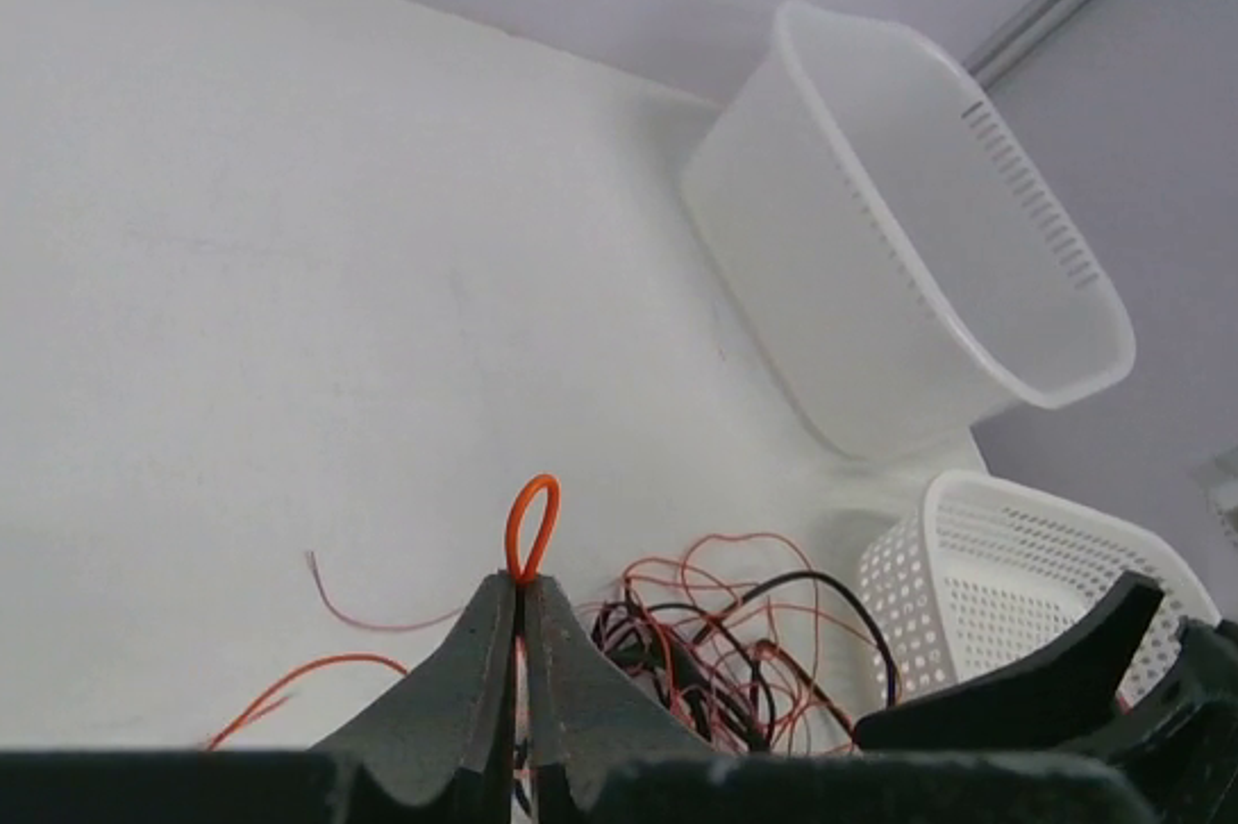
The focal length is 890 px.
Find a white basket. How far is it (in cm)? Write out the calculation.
Location: (921, 291)
Edge pixels: (768, 58), (998, 410)
Size in the image = sqrt((998 - 768)**2 + (410 - 58)**2) = 420 px
True size ~ 28.2 cm
Distance = focal length * true size / size in the image = 890 * 28.2 / 420 = 59.8 cm
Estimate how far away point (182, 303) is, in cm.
45.1
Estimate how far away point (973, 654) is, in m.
0.65
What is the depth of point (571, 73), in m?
0.72
